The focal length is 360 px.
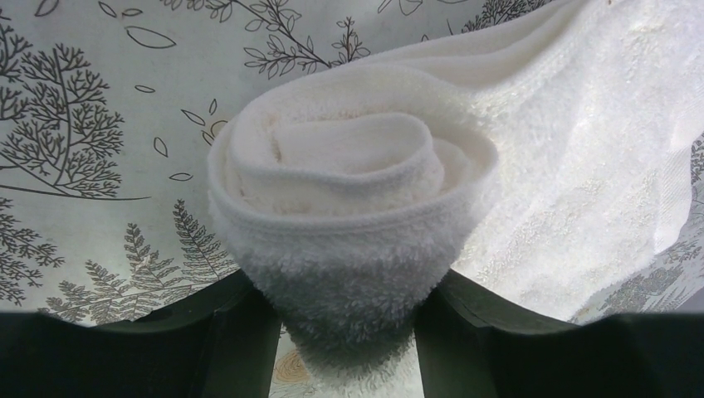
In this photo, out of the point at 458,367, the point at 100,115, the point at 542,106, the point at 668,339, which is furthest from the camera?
the point at 542,106

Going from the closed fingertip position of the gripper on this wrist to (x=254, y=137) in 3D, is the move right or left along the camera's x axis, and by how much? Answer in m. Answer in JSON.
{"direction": "left", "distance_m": 0.027}

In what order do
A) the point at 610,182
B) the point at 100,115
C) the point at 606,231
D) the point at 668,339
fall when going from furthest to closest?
1. the point at 606,231
2. the point at 610,182
3. the point at 100,115
4. the point at 668,339

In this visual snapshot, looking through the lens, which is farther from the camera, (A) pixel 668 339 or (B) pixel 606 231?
(B) pixel 606 231

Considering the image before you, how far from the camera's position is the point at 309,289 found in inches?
3.62

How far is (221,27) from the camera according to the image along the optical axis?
0.099 metres

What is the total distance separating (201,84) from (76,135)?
37 mm

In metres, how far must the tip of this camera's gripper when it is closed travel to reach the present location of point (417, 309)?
0.048

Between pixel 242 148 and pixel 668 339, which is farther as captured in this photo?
pixel 242 148

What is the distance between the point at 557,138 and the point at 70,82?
0.523 feet

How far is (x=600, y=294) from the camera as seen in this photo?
374 mm

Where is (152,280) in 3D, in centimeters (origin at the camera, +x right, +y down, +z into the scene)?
(-7.9, 3.1, 13.9)

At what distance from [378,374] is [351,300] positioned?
0.169ft

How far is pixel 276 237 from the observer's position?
88 millimetres

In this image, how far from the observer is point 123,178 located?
0.112m

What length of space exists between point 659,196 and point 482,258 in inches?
5.15

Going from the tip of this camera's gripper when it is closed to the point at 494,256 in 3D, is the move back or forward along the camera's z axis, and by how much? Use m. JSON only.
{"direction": "forward", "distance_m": 0.024}

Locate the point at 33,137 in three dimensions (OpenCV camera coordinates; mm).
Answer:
(-87, -18, 96)

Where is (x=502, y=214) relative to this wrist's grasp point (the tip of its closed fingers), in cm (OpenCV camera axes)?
(6.8, -1.4, 0.6)

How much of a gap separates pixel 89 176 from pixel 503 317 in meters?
0.121

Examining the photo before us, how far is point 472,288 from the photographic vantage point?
0.095 metres

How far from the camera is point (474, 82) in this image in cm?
11.3

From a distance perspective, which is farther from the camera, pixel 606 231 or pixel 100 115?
pixel 606 231

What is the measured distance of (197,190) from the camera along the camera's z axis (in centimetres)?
12.4

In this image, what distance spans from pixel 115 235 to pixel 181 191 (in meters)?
0.027

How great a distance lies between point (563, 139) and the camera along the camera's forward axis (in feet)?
0.463

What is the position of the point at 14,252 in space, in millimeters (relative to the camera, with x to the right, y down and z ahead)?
(-107, 16, 112)
